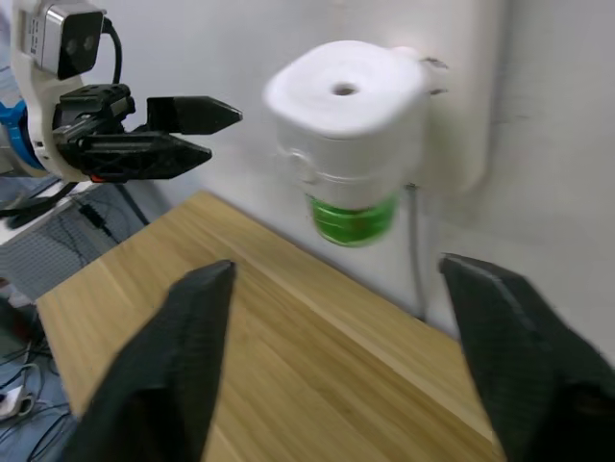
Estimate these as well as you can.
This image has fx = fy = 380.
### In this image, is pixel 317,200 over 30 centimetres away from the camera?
No.

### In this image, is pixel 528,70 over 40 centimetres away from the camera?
No.

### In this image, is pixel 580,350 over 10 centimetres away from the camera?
No.

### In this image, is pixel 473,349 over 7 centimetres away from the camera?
Yes.

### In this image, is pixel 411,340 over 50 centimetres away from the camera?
No.

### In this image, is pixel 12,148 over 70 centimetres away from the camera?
No.

